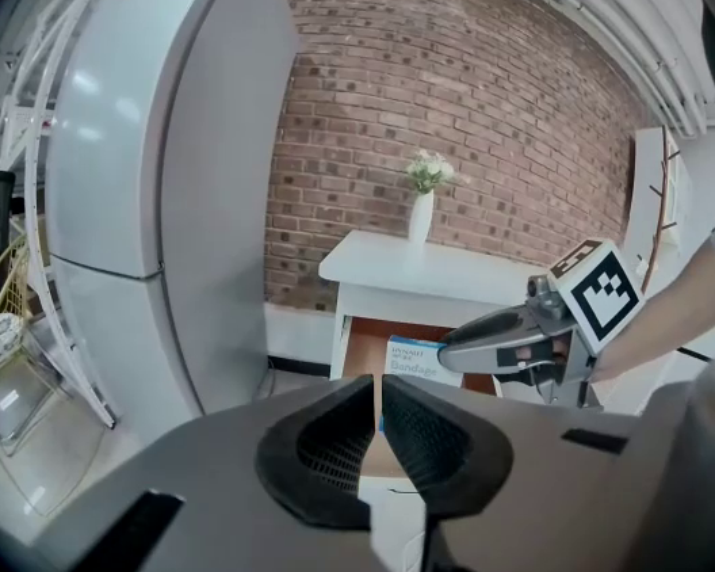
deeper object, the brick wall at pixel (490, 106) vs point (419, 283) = brick wall at pixel (490, 106)
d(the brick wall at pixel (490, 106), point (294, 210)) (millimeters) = 992
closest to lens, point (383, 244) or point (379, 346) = point (379, 346)
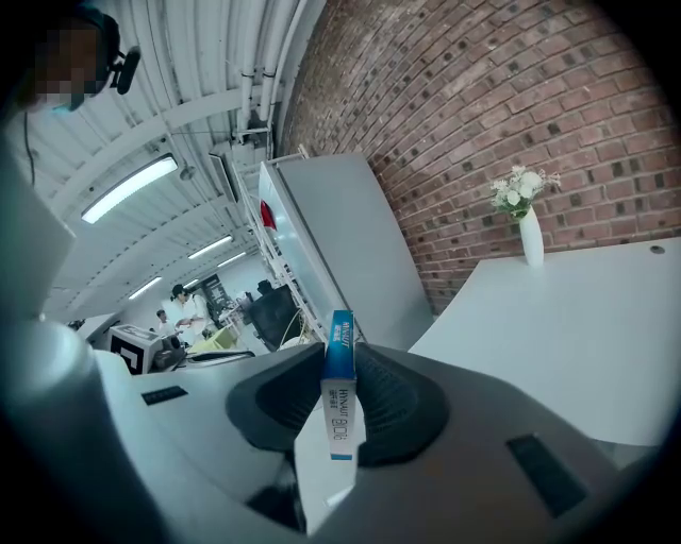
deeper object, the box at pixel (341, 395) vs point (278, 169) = point (278, 169)
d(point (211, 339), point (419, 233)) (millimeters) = 2447
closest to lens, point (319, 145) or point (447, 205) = point (447, 205)
